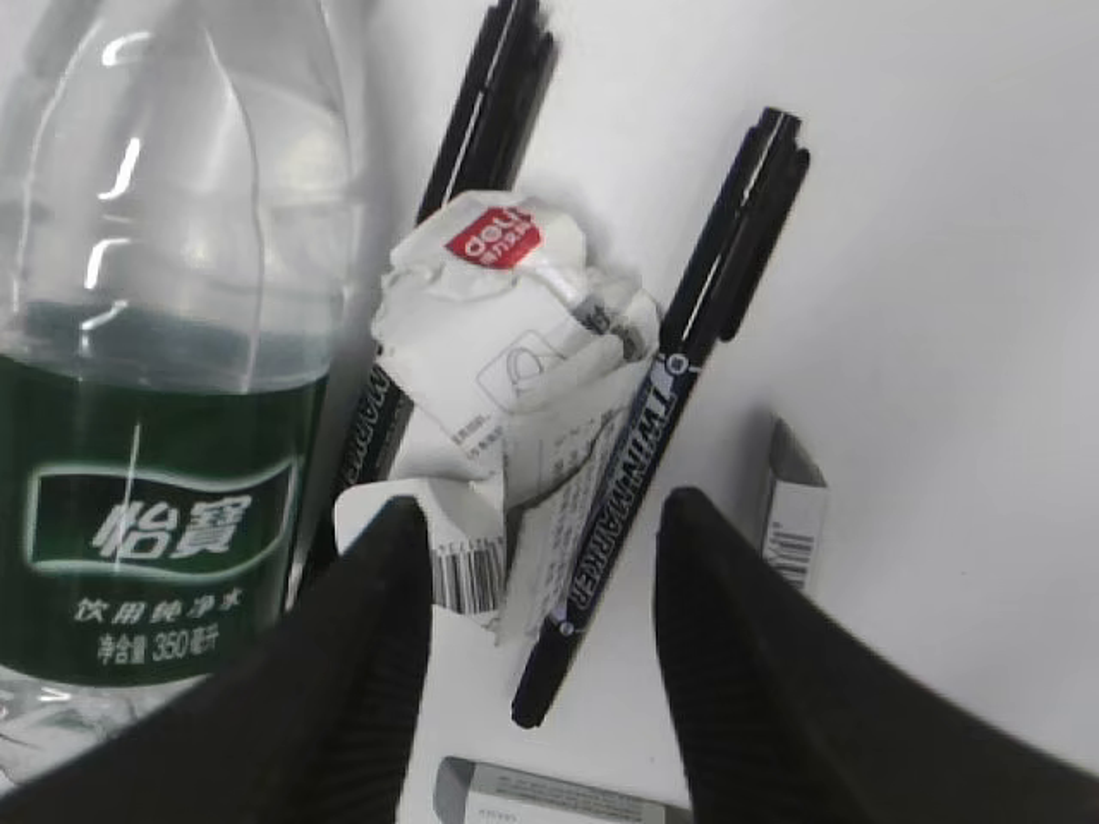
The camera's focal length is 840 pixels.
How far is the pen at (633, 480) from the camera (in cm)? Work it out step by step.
Physical span ~ 13.8 cm
Endpoints: (528, 725), (791, 115)
Apparent span = sqrt((791 - 528)**2 + (725 - 115)**2) = 664 px
Depth = focal length * physical span / apparent span = 840 * 13.8 / 664 = 17.5 cm
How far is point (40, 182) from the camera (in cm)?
12.5
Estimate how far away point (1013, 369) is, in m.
0.163
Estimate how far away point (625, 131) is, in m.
0.161
